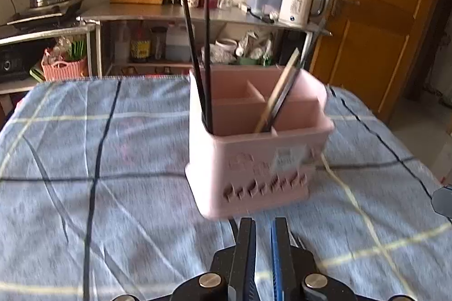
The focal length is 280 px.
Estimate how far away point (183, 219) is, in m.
0.292
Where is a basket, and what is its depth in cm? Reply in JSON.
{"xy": [240, 171], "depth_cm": 28.2}
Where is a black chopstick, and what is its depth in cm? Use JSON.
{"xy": [195, 64], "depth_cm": 22.7}
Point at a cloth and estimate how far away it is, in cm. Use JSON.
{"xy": [79, 211], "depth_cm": 26.0}
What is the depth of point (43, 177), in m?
0.279
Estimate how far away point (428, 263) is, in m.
0.300
